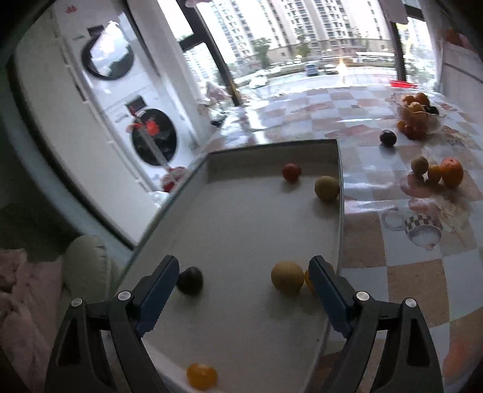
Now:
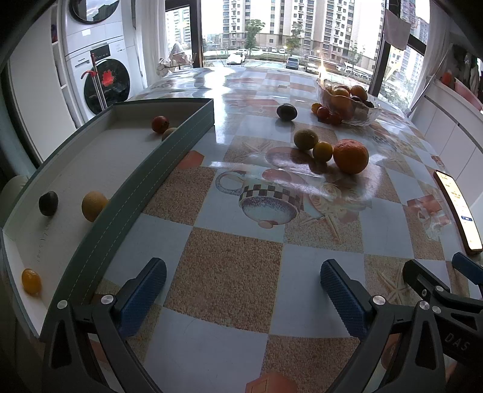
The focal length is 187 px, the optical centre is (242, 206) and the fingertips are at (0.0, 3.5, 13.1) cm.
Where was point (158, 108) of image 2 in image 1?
[267, 154]
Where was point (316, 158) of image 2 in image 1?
[431, 180]
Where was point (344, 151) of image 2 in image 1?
[450, 171]
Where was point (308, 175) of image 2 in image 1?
[433, 197]
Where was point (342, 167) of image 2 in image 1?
[449, 184]
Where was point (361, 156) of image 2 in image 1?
[460, 170]
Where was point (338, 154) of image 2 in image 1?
[445, 174]
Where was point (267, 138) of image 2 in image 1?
[389, 169]
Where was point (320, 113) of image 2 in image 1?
[407, 131]
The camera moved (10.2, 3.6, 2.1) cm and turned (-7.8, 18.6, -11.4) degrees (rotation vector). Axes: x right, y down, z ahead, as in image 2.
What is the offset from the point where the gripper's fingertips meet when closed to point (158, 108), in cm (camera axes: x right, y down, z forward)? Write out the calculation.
Match in image 1: (267, 154)
Lens distortion: too large to triangulate
Estimated depth: about 22.7 cm
Right of the camera: about -12.4 cm
Down from the camera: about -14.3 cm
Offset = (right, down, depth) - fingertips = (-12.4, -14.3, 22.7) - (0.0, 3.5, 13.1) = (-12.4, -17.8, 9.6) cm
Between the fingers? no
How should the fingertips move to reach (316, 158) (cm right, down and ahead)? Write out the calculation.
Match in image 1: (431, 180)
Lens distortion: too large to triangulate
Estimated depth: about 17.8 cm
Right of the camera: about 7.6 cm
Down from the camera: about -5.0 cm
Offset = (right, down, depth) - fingertips = (7.6, -5.0, 17.8) - (0.0, 3.5, 13.1) = (7.6, -8.5, 4.7) cm
Between the fingers? no
